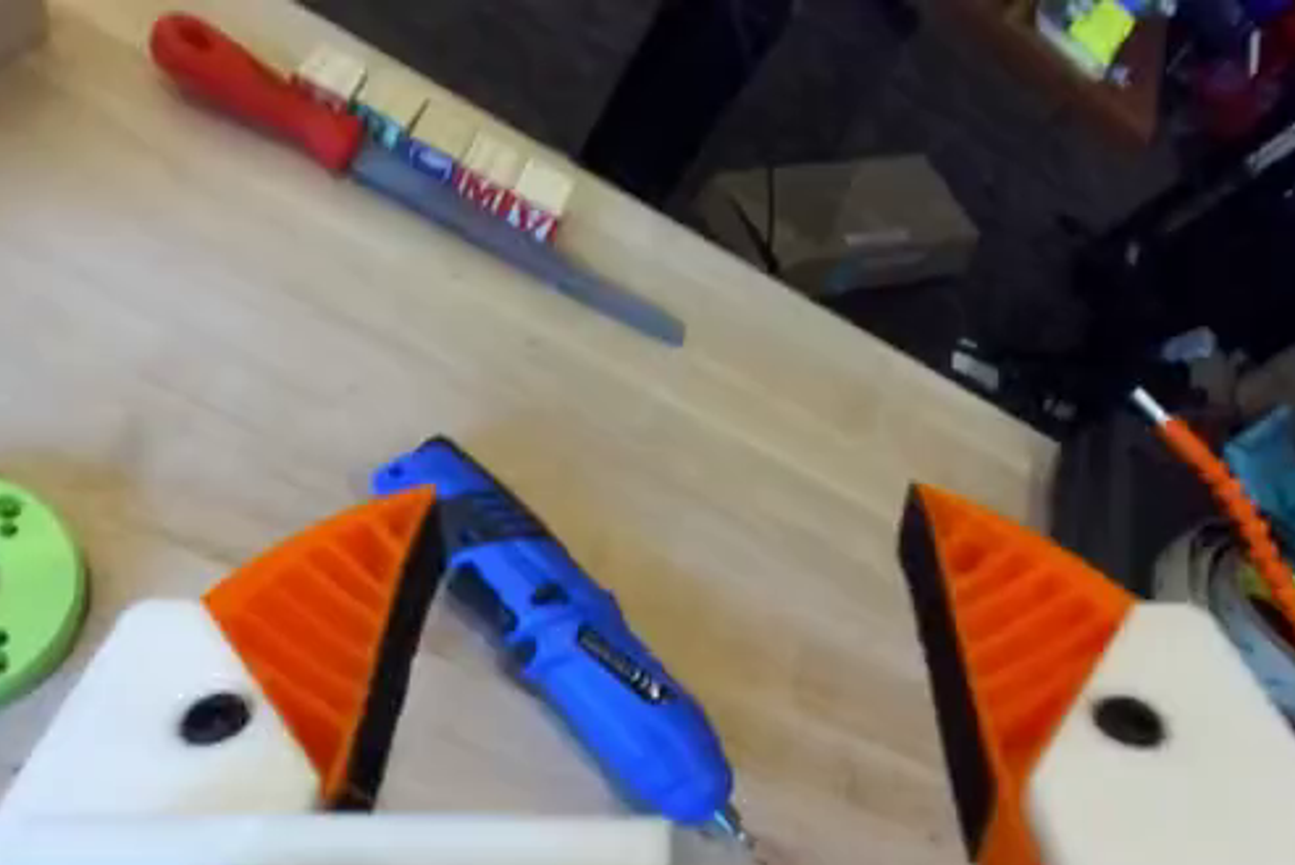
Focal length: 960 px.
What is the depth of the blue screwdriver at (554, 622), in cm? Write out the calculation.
Physical span: about 22.3 cm
Endpoints: (415, 449), (723, 832)
Span in pixels = sqrt((723 - 415)^2 + (832 - 449)^2) = 491 px
Depth = focal length * physical span / span in pixels = 960 * 22.3 / 491 = 43.6 cm
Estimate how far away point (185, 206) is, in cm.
46.1
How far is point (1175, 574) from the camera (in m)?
0.556
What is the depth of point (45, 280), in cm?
41.5
